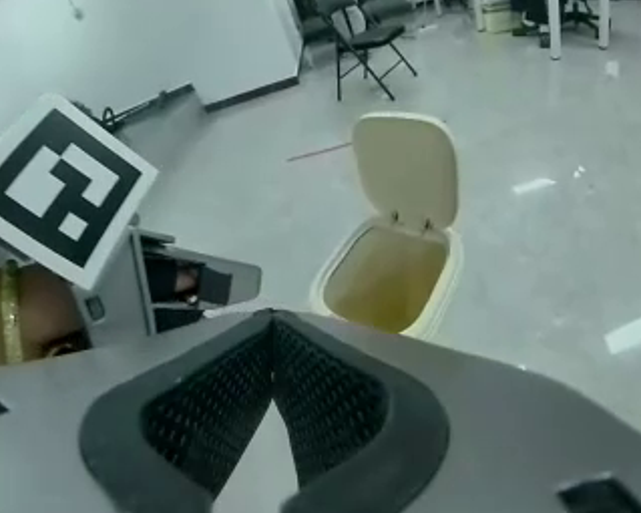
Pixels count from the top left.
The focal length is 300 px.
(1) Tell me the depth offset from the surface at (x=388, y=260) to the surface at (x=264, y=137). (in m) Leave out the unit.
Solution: 1.20
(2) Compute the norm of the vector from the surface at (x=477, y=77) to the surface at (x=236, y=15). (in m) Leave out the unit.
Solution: 2.07
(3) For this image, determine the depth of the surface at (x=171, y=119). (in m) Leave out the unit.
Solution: 2.09
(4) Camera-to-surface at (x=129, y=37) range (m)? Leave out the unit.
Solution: 2.05
